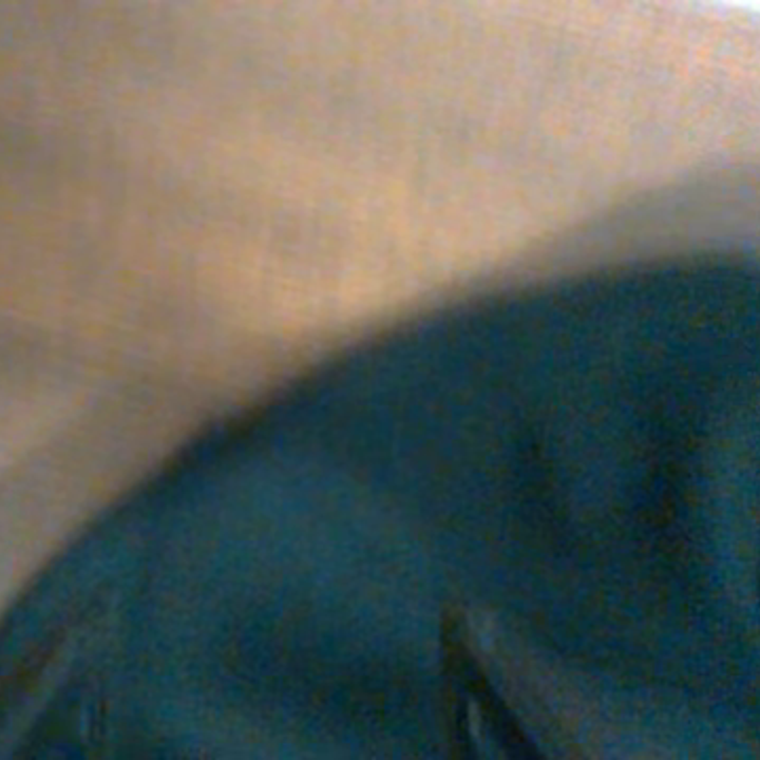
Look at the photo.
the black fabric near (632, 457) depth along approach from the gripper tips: 7.4cm
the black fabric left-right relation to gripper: right
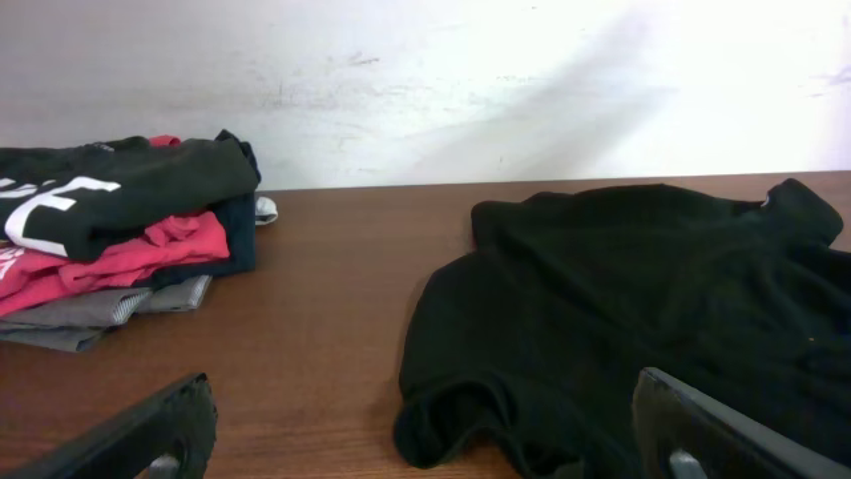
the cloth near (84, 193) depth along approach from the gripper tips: 25.2cm
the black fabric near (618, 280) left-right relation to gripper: right
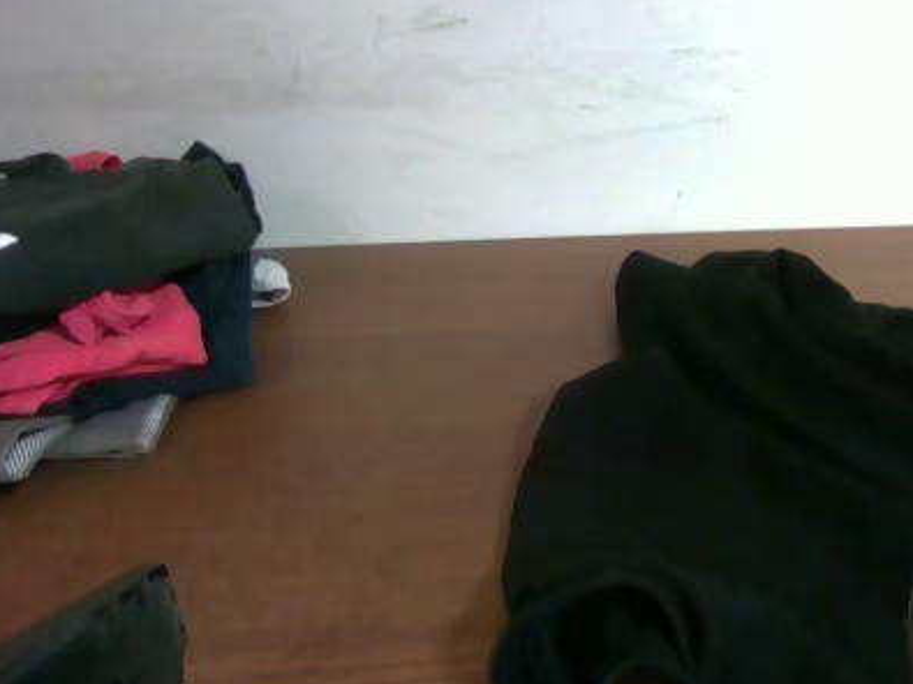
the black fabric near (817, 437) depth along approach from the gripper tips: 24.9cm
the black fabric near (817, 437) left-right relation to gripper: right
